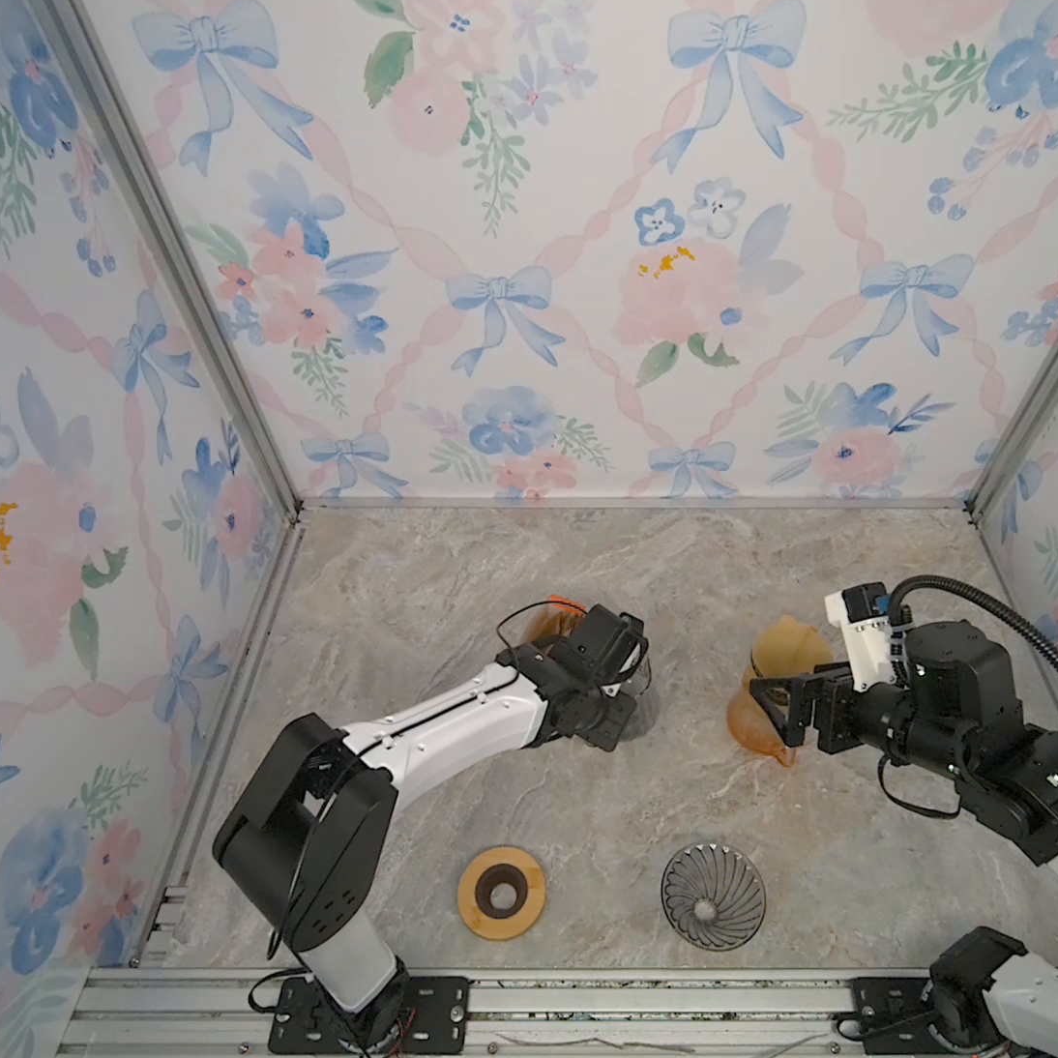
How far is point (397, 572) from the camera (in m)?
1.15
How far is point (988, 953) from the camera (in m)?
0.67
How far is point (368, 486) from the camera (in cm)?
125.9
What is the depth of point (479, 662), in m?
1.05
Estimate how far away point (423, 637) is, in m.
1.07
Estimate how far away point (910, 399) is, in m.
1.14
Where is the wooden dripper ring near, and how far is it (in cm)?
(501, 891), 83.8 cm
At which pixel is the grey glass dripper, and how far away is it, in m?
(713, 894), 0.816 m
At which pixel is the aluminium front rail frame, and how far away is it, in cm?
(580, 1045), 74.2 cm
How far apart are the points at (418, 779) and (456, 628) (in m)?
0.59
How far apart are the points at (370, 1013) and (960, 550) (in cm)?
106.7
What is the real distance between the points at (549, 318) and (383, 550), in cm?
45.7
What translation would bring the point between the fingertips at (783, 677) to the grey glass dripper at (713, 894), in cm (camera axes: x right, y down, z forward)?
-5.8, 25.6, 8.2
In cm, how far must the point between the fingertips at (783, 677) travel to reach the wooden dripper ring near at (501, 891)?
41.2
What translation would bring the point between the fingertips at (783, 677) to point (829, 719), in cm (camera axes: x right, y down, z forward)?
1.1, 2.1, -10.8
